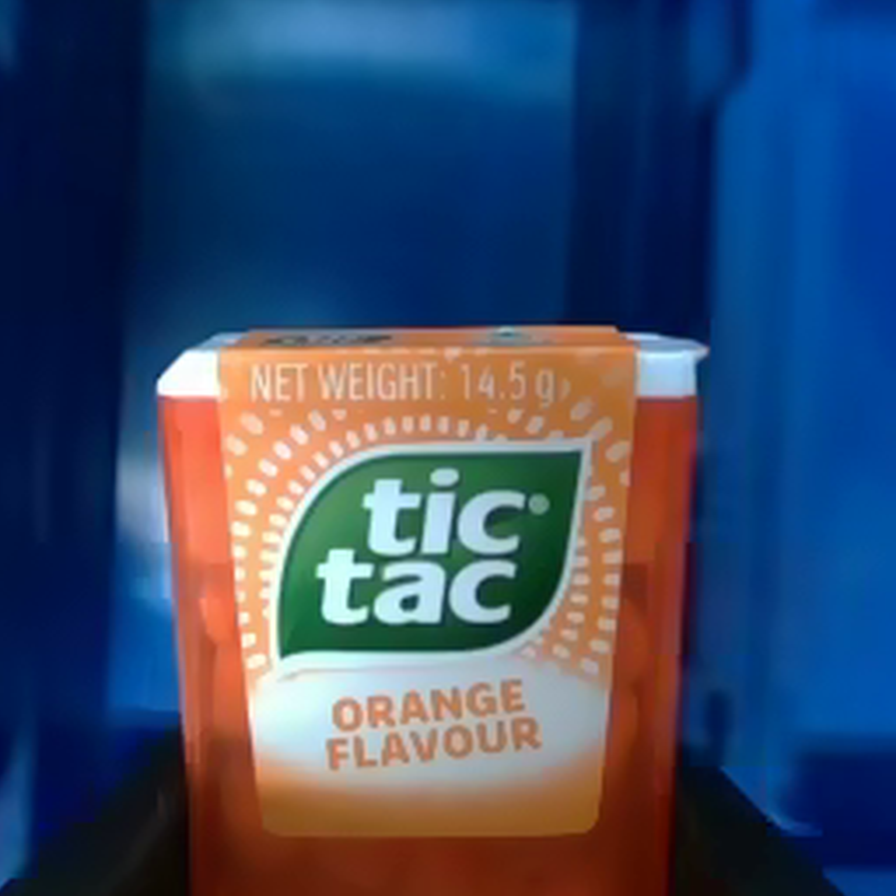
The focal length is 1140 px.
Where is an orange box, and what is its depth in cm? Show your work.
Pixel: (425, 477)
Endpoints: (183, 673), (677, 673)
Size in pixels = 677 - 183 = 494 px
Real size ≈ 3.4 cm
Distance = focal length * real size / size in pixels = 1140 * 3.4 / 494 = 7.8 cm
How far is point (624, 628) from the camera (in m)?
0.077
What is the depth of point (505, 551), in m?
0.076
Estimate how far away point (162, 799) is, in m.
0.082
